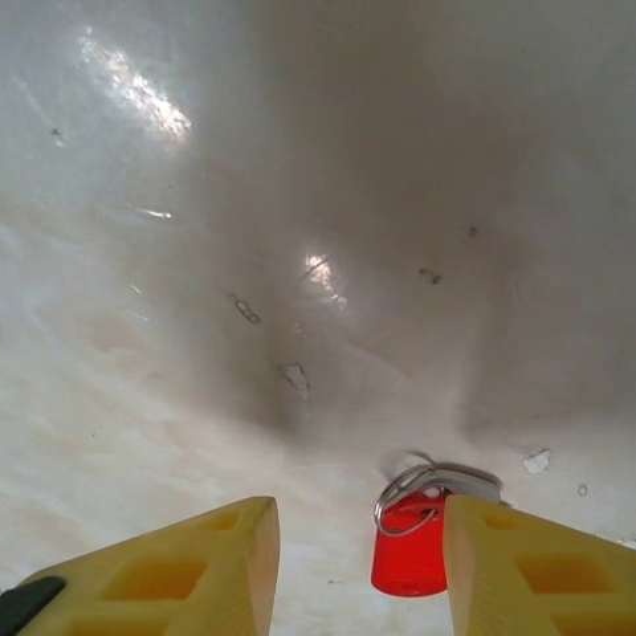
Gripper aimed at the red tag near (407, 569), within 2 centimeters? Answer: no
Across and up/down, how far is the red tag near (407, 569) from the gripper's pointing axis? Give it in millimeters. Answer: right: 11, then down: 37
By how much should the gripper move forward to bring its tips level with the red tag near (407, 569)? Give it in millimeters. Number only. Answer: 19
